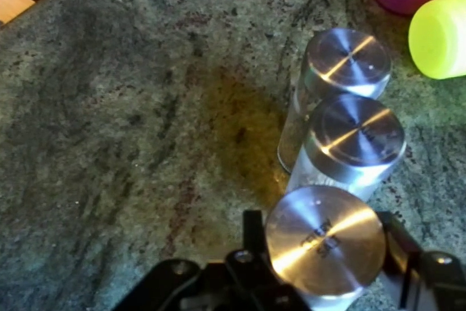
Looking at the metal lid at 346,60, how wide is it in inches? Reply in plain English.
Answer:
1.7 inches wide.
